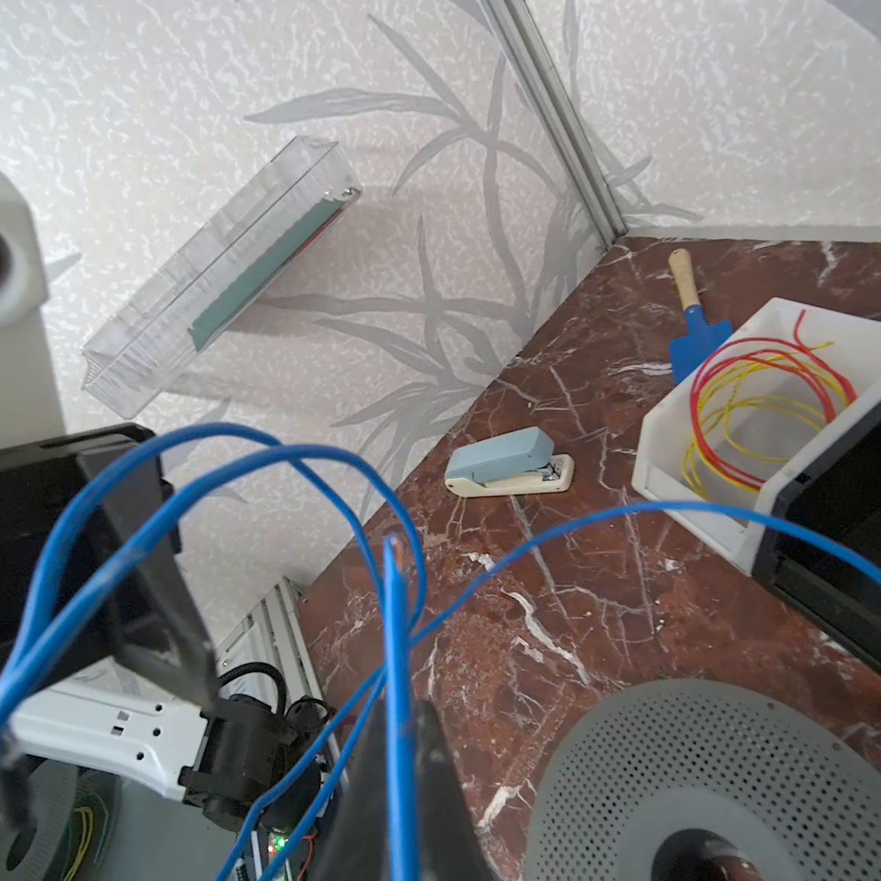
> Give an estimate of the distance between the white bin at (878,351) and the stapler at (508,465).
Best guess: 30.7 cm.
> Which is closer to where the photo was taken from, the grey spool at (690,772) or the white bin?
The nearer one is the grey spool.
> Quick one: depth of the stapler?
55.8 cm or so.
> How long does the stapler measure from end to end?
around 14.1 cm
